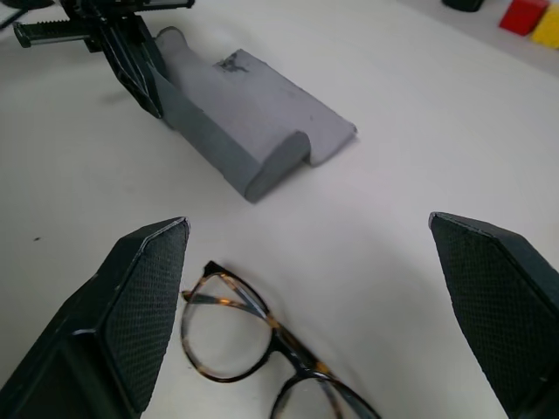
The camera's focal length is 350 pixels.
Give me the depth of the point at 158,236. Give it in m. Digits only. 0.081
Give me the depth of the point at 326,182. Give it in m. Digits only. 0.247
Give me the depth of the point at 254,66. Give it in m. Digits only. 0.321
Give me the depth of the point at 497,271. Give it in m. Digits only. 0.071
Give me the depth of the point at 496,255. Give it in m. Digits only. 0.072
